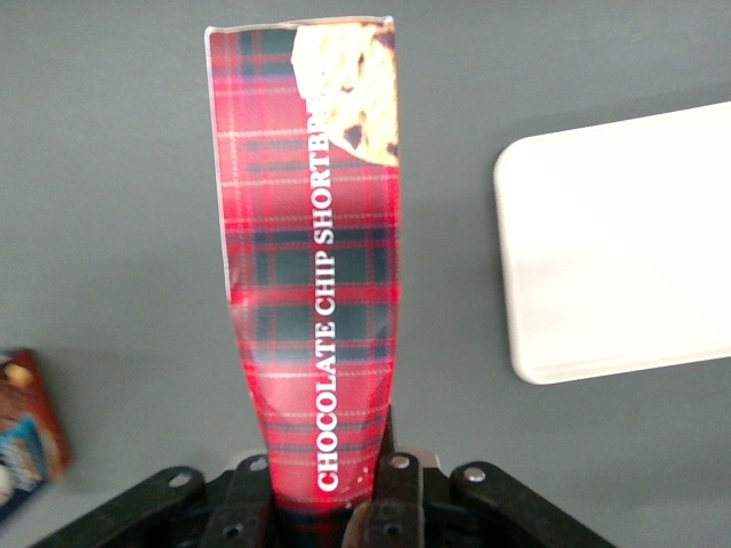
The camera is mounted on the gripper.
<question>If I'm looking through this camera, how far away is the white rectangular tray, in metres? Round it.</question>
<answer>0.46 m</answer>
